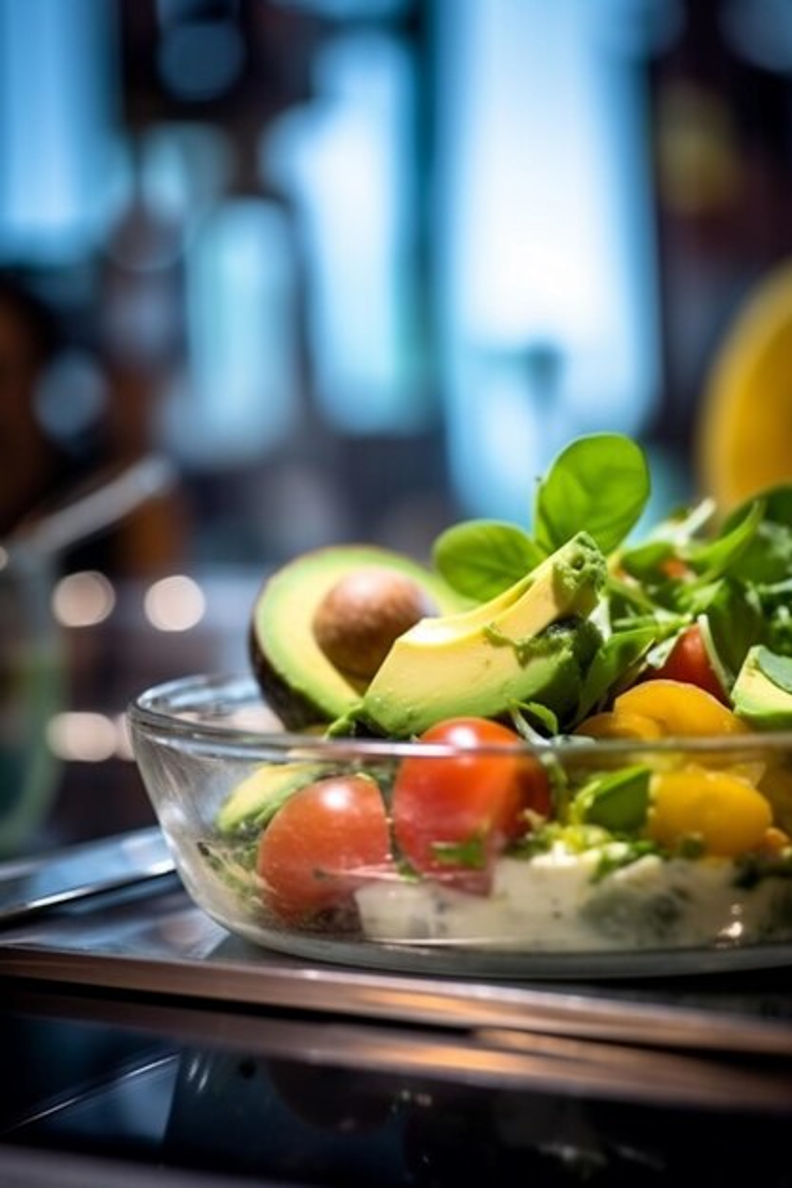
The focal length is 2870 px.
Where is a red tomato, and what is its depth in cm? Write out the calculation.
Pixel: (466, 801)
Edges: (426, 873), (508, 729)
Size in the image = sqrt((508 - 426)^2 + (873 - 729)^2) = 166 px
True size: about 4.8 cm
Depth = focal length * true size / size in the image = 2870 * 4.8 / 166 = 83.0 cm
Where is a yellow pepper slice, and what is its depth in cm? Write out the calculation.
Pixel: (680, 708)
Edges: (620, 695), (749, 727)
Size in the image = sqrt((749 - 620)^2 + (727 - 695)^2) = 133 px
True size: about 4.1 cm
Depth = focal length * true size / size in the image = 2870 * 4.1 / 133 = 88.5 cm
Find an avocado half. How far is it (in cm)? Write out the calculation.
Pixel: (295, 636)
Edges: (264, 695), (384, 549)
Size in the image = sqrt((384 - 264)^2 + (695 - 549)^2) = 189 px
True size: about 6.6 cm
Depth = focal length * true size / size in the image = 2870 * 6.6 / 189 = 100.2 cm
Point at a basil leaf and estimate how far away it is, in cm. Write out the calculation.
Pixel: (593, 492)
Edges: (538, 543), (641, 448)
Size in the image = sqrt((641 - 538)^2 + (543 - 448)^2) = 140 px
True size: about 4.6 cm
Depth = focal length * true size / size in the image = 2870 * 4.6 / 140 = 94.3 cm
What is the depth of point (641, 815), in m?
0.84
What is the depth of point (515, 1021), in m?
0.81
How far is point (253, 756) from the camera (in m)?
0.87
